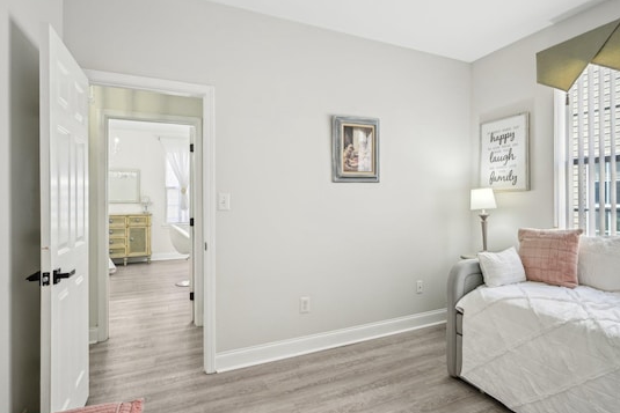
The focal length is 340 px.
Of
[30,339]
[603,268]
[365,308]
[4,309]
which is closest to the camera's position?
[4,309]

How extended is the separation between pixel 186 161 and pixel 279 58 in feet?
17.9

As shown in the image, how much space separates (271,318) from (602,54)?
311 centimetres

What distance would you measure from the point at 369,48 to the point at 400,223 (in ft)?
5.44

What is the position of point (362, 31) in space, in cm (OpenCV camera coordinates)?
(46, -153, 298)

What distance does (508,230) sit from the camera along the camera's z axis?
3183 mm

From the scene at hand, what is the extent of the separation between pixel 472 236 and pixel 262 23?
2.90 meters

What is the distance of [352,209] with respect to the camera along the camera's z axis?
10.0 feet

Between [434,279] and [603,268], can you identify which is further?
[434,279]

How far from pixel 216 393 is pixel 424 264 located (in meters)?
2.18

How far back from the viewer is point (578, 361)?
63.5 inches

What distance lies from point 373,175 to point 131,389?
8.06ft

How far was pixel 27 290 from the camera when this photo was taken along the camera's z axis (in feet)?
5.80

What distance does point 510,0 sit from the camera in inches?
96.9

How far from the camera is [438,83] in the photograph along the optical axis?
11.3 feet

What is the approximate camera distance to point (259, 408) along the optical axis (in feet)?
6.86

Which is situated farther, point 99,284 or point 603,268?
point 99,284

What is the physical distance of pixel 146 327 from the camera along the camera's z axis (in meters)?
3.47

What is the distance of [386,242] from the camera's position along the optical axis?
10.5 feet

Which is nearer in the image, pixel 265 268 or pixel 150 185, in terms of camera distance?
pixel 265 268

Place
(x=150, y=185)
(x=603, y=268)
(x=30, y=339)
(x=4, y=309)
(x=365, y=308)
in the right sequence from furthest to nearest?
(x=150, y=185) → (x=365, y=308) → (x=603, y=268) → (x=30, y=339) → (x=4, y=309)

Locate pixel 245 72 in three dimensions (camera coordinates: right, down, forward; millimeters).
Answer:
(-492, -1035, 2664)

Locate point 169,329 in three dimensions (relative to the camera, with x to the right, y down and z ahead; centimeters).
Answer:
(-136, 120, 343)
